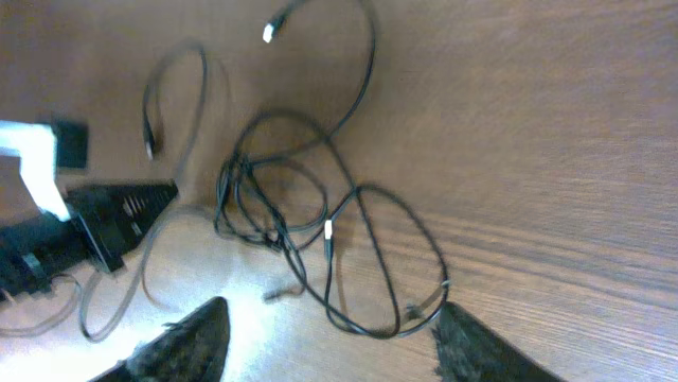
In this image, which is closer: the spot at (x=263, y=73) or the spot at (x=592, y=171)?
the spot at (x=592, y=171)

Estimate how far from the lens the spot at (x=70, y=165) is. (Unit: m)
0.277 metres

Tell me the distance from the camera to the spot at (x=345, y=36). (Unit: m)
0.311 metres

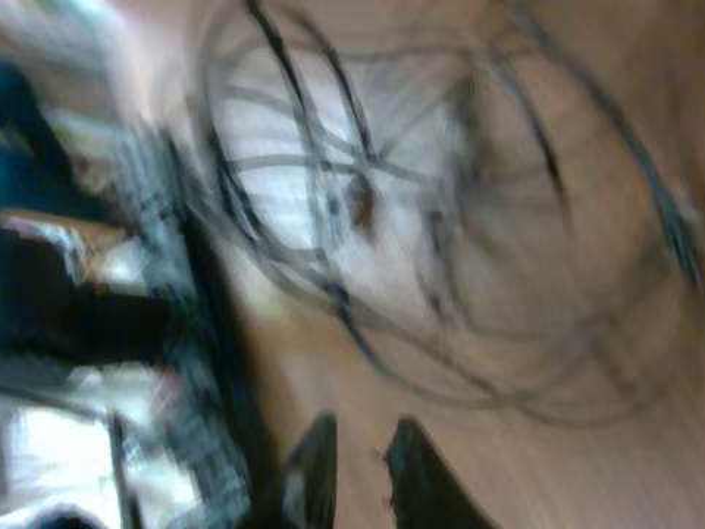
In this image, which is closer: the spot at (x=273, y=135) or the spot at (x=132, y=109)?
the spot at (x=273, y=135)

Estimate how far from the lens the spot at (x=131, y=265) is. (Unit: m)
0.412 metres

Tell me the distance from the camera to the spot at (x=372, y=163). (Unit: m)
0.277 metres

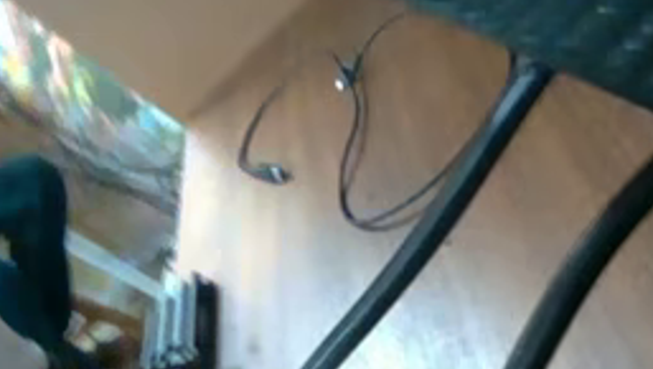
In this image, which is closer: the spot at (x=280, y=199) or the spot at (x=270, y=337)?
the spot at (x=270, y=337)

Estimate how far from the lens the spot at (x=511, y=26) is. (Unit: m)
0.065 metres

Tell me the distance from the camera to the spot at (x=374, y=215). (Unit: m)
0.596 metres

